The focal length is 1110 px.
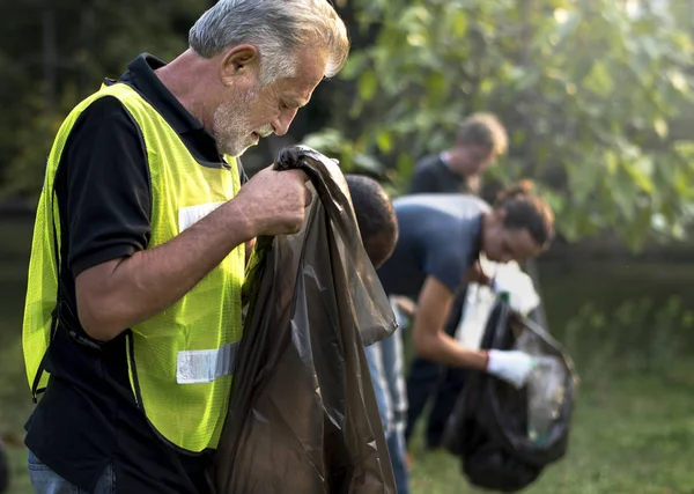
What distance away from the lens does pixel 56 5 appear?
14.0 m

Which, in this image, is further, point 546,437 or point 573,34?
point 573,34

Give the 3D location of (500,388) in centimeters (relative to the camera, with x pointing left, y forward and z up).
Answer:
(-54, 392, -50)

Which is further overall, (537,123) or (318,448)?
(537,123)

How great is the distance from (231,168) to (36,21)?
43.3 ft

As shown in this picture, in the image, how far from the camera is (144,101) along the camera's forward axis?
69.0 inches

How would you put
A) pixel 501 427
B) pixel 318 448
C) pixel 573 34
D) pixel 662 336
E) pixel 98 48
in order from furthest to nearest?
pixel 98 48, pixel 662 336, pixel 573 34, pixel 501 427, pixel 318 448

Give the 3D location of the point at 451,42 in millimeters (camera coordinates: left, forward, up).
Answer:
(-554, 5883, 1084)

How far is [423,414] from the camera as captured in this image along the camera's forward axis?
23.6ft

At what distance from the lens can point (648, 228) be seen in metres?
5.93

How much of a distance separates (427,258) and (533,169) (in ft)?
9.02

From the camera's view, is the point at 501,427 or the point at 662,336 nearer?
the point at 501,427

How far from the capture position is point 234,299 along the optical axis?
74.6 inches

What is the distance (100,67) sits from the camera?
12500 mm

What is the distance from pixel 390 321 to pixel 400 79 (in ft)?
12.6

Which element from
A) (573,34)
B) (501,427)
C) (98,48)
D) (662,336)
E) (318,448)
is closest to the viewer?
(318,448)

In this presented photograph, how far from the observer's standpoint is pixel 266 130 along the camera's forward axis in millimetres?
1885

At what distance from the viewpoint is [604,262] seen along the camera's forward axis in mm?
17844

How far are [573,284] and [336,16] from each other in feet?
43.6

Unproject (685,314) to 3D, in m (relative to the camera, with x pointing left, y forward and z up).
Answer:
(-3.42, 11.23, -0.68)

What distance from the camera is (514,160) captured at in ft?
20.3

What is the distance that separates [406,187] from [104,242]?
448 cm

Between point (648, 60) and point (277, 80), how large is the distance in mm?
3970
